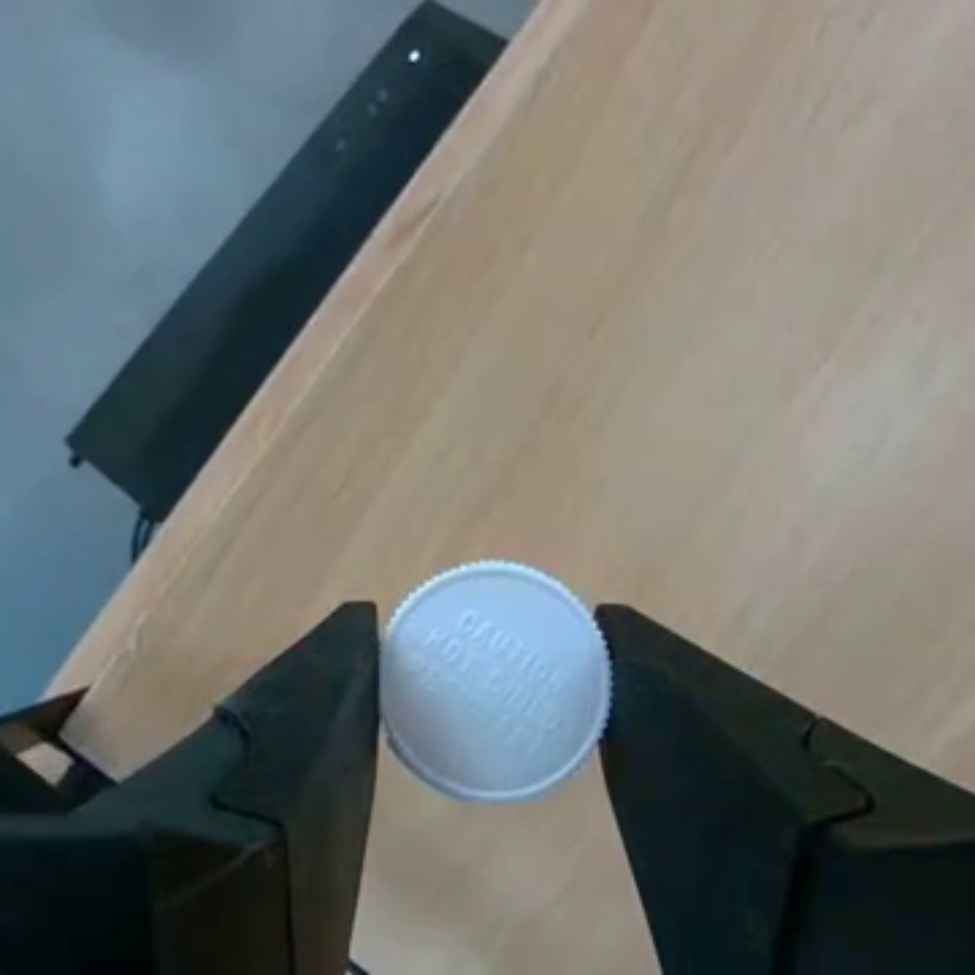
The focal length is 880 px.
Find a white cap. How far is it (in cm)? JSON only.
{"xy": [496, 675], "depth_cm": 9.3}
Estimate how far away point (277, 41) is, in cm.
120.6
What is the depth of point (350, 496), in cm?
15.5
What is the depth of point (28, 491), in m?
1.191
